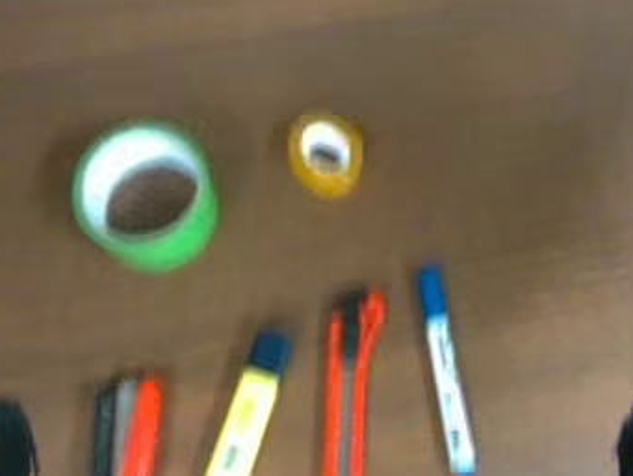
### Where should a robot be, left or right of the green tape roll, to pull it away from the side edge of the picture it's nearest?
right

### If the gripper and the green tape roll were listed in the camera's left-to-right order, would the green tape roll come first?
yes

